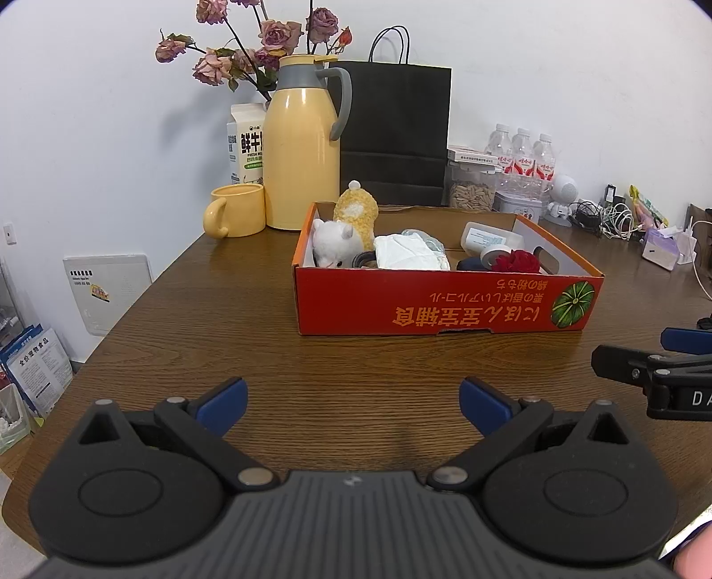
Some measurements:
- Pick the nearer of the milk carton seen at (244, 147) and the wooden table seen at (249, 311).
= wooden table
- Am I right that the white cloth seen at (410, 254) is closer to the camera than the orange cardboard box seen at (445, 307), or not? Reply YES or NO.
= NO
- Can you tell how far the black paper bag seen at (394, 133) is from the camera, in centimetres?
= 61.6
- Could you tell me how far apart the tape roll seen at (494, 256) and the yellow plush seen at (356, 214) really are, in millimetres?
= 174
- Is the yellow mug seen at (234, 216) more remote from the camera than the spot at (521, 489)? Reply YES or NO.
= YES
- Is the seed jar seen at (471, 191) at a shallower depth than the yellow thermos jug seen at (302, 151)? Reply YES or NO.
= NO
